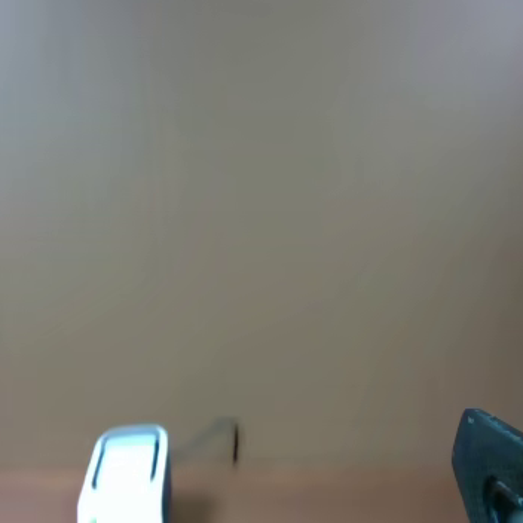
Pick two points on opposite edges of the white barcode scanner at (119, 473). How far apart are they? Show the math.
Real span ≈ 10.0 cm
Opposite edges: (86, 473), (170, 473)
Span in the image = 170 − 86 = 84 px
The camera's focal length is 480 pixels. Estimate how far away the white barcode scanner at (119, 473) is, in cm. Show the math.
Depth = focal length × real span / span in the image = 480 × 10.0 / 84 = 57.1 cm
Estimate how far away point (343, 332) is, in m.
0.61
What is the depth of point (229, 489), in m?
0.63
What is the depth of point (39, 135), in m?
0.67
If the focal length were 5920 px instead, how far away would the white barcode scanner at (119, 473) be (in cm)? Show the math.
Depth = focal length × real span / span in the image = 5920 × 10.0 / 84 = 704.8 cm
